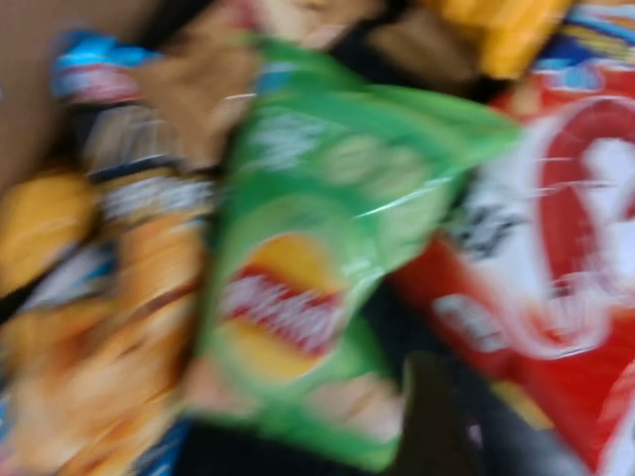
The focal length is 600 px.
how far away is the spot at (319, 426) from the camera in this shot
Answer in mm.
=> I'd say 269 millimetres.
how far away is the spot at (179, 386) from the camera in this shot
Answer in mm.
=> I'd say 291 millimetres.
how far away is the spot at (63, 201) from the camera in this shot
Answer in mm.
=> I'd say 295 millimetres.
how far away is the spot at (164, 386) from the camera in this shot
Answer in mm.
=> I'd say 286 millimetres.
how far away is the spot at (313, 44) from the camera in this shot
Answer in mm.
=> I'd say 315 millimetres.
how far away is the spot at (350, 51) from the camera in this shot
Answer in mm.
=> I'd say 327 millimetres.
